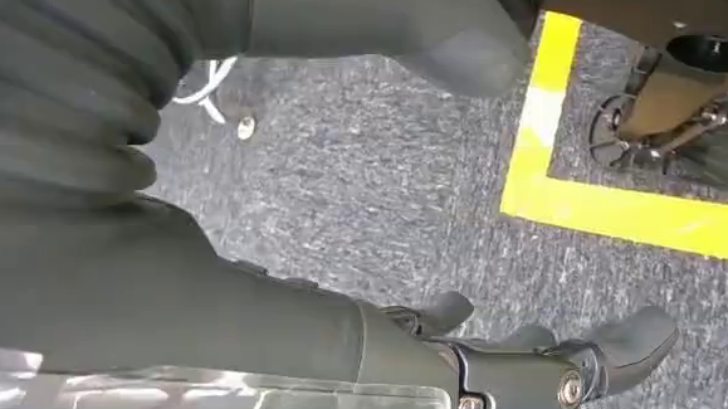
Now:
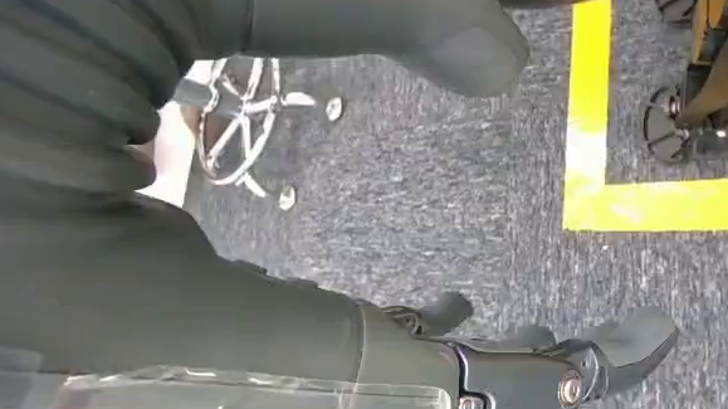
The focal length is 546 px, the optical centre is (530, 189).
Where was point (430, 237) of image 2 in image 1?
[376, 194]
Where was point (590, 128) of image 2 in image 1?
[542, 121]
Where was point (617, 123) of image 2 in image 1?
[569, 120]
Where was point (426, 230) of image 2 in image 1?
[373, 187]
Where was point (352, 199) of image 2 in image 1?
[309, 142]
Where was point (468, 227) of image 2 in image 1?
[413, 191]
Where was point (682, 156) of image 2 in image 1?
[619, 165]
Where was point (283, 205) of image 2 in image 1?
[241, 134]
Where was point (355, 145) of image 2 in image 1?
[319, 88]
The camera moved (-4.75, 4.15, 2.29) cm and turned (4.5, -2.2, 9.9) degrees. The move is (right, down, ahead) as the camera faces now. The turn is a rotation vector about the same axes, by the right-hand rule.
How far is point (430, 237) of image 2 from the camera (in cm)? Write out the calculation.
In image 1: (376, 194)
Lens distortion: small
Without the rotation = (376, 194) rotated by (-4.5, 2.2, -9.9) degrees = (404, 261)
Disparity in x = 404 - 430 = -26 px
Pixels from centre = 404 - 530 = -126 px
Depth = (focal length * move right - pixels from centre * move ahead) / disparity = (546 * (-4.75) - (-126) * 2.29) / (-26) = (-2593.5 - (-288.54)) / (-26) = -2304.96 / (-26) = 88.7 cm
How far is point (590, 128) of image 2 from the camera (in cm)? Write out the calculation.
In image 1: (542, 121)
Lens distortion: small
Without the rotation = (542, 121) rotated by (-4.5, 2.2, -9.9) degrees = (555, 161)
Disparity in x = 555 - 590 = -35 px
Pixels from centre = 555 - 530 = 25 px
Depth = (focal length * move right - pixels from centre * move ahead) / disparity = (546 * (-4.75) - 25 * 2.29) / (-35) = (-2593.5 - 57.25) / (-35) = -2650.75 / (-35) = 75.7 cm
